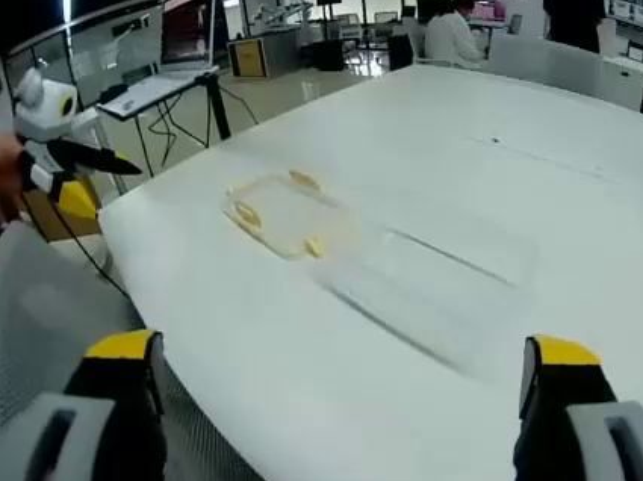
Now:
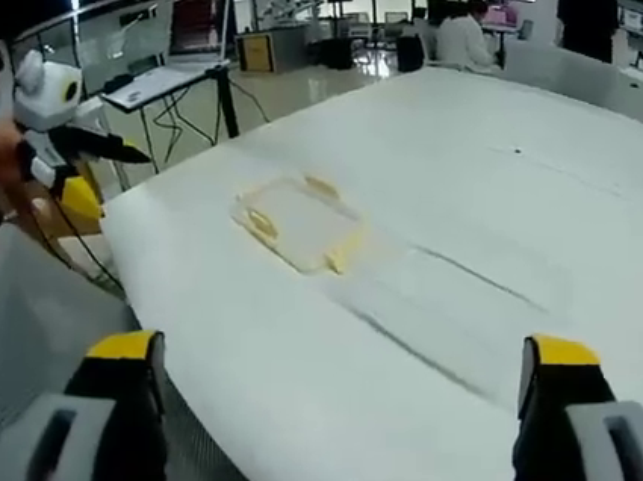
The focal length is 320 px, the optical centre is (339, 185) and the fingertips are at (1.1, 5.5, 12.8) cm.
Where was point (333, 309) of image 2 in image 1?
[315, 292]
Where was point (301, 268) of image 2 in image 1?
[283, 254]
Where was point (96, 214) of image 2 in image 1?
[93, 215]
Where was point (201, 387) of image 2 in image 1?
[203, 384]
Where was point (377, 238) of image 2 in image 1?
[357, 225]
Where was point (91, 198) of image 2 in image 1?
[87, 201]
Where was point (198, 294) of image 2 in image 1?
[191, 283]
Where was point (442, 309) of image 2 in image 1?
[416, 287]
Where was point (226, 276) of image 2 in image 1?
[215, 264]
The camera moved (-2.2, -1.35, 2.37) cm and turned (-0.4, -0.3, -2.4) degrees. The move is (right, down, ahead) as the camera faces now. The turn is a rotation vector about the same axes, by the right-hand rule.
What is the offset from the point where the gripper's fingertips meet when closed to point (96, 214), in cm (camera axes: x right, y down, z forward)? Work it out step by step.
Match in image 1: (93, 215)
Lens distortion: too large to triangulate
Depth by eye ≈ 22.6 cm
Right of the camera ≈ -21.9 cm
Down from the camera ≈ 2.5 cm
Offset = (right, down, depth) - fingertips = (-21.9, 2.5, 22.6) - (1.1, 5.5, 12.8) = (-23.0, -3.0, 9.8) cm
Between the fingers? no
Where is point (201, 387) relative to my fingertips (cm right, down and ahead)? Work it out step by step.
Match in image 1: (203, 384)
Lens distortion: too large to triangulate
Depth by eye ≈ 20.8 cm
Right of the camera ≈ -11.4 cm
Down from the camera ≈ 16.8 cm
Offset = (right, down, depth) - fingertips = (-11.4, 16.8, 20.8) - (1.1, 5.5, 12.8) = (-12.5, 11.3, 8.0) cm
Between the fingers? no
